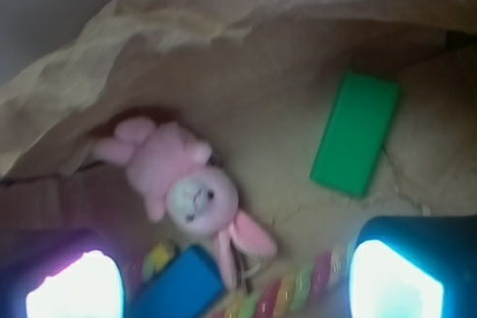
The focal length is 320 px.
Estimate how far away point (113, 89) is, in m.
0.14
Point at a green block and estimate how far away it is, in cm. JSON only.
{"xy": [366, 100], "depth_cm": 15.4}
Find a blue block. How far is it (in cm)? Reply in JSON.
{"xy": [187, 287], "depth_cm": 16.8}
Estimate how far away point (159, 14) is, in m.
0.09
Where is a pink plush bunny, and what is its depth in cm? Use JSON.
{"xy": [163, 159], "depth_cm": 15.7}
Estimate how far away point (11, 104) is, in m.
0.09
